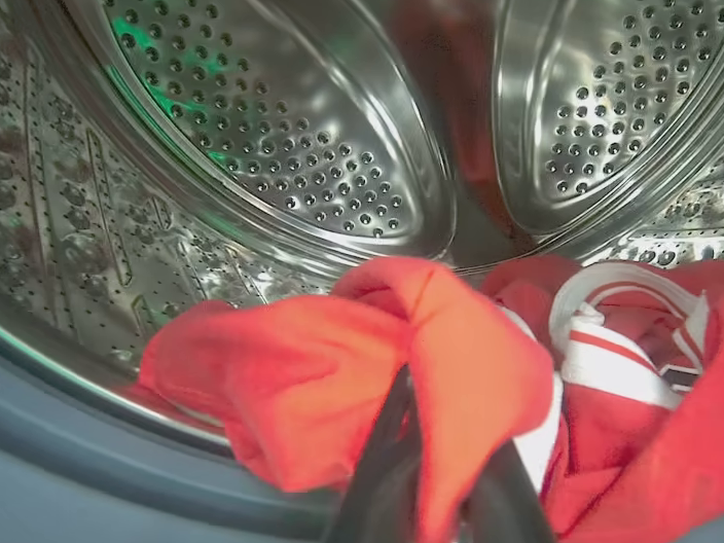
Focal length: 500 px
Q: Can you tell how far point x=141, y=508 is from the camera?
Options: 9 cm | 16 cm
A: 16 cm
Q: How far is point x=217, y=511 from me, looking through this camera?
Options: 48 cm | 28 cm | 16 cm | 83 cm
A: 16 cm
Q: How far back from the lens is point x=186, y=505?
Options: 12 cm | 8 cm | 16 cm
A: 16 cm
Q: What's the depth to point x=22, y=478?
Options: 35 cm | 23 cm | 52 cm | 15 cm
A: 15 cm
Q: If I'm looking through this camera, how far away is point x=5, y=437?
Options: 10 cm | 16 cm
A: 16 cm
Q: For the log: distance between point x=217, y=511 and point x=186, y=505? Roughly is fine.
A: 1 cm
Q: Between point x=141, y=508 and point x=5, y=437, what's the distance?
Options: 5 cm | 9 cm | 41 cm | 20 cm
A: 5 cm
